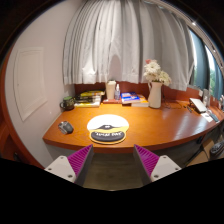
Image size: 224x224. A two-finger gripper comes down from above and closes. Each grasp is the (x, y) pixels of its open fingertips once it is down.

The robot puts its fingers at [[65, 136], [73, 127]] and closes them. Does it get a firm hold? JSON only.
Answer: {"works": false, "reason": "off_balance"}

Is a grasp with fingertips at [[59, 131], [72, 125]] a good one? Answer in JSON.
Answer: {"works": true}

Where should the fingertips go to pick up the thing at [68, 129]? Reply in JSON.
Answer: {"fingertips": [[65, 134], [73, 126]]}

